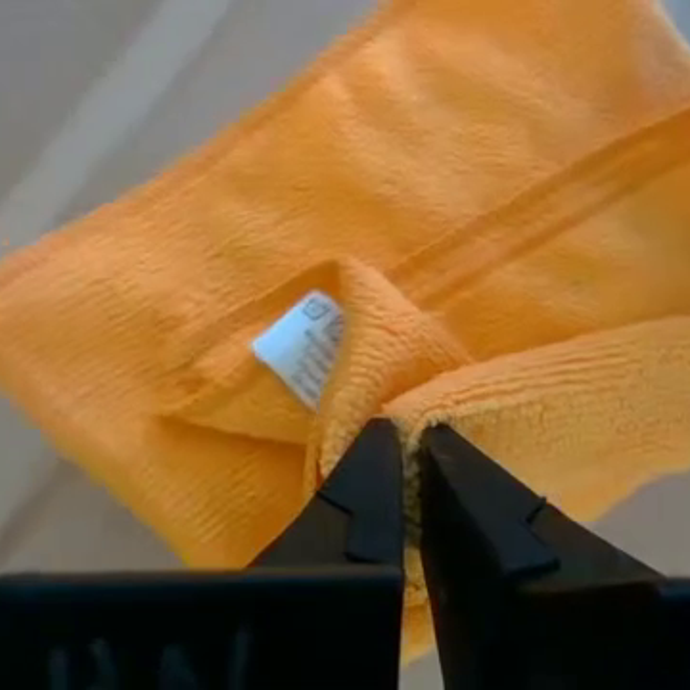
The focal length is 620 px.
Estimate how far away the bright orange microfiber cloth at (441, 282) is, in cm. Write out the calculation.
Real size ≈ 13.5 cm
Edge pixels: (309, 71), (588, 518)
Size in pixels = √((588 - 309)² + (518 - 71)²) = 527 px
Distance = focal length × real size / size in pixels = 620 × 13.5 / 527 = 15.9 cm
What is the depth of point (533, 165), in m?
0.163
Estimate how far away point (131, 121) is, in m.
0.152
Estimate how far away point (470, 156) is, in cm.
16.1
